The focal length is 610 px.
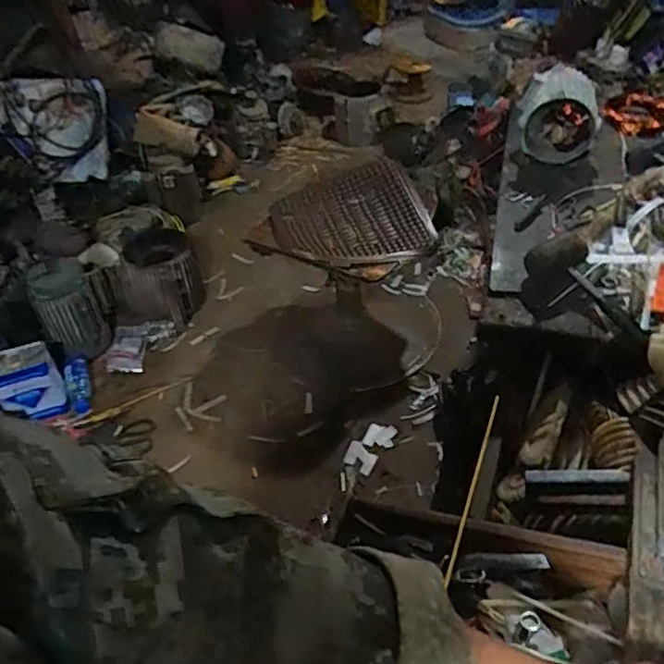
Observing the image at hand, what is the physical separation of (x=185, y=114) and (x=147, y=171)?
29.8 centimetres

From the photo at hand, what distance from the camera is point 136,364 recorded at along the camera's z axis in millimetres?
2047

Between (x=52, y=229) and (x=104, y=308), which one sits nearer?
(x=104, y=308)

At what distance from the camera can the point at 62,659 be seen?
206 millimetres

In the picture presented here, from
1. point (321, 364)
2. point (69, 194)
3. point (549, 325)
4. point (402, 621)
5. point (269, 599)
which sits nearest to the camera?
point (269, 599)

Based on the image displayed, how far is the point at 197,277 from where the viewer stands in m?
2.12

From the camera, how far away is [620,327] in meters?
1.02

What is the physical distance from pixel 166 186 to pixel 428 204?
130.2cm

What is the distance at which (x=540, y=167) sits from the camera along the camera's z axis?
146.9cm

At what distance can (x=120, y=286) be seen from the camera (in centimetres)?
212.8

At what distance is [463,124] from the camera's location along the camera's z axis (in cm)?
260.3

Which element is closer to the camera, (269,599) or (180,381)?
(269,599)

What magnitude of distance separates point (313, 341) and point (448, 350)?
0.46m

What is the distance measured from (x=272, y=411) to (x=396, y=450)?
0.40 m

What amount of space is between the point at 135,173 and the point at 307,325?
1144mm

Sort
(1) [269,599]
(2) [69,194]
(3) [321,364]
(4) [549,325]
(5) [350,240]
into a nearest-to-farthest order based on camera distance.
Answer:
(1) [269,599], (4) [549,325], (5) [350,240], (3) [321,364], (2) [69,194]

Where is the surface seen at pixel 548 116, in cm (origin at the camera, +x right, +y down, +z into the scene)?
(49.1, -48.9, 138.0)

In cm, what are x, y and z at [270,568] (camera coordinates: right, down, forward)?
(-3.0, 11.5, 29.8)

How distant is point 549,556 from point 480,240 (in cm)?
190.8

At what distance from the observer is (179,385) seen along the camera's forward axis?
1.98 metres

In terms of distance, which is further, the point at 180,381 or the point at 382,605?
the point at 180,381

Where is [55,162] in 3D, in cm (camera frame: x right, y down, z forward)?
(-115.4, -70.9, 254.9)

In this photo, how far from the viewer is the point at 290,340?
210.5cm
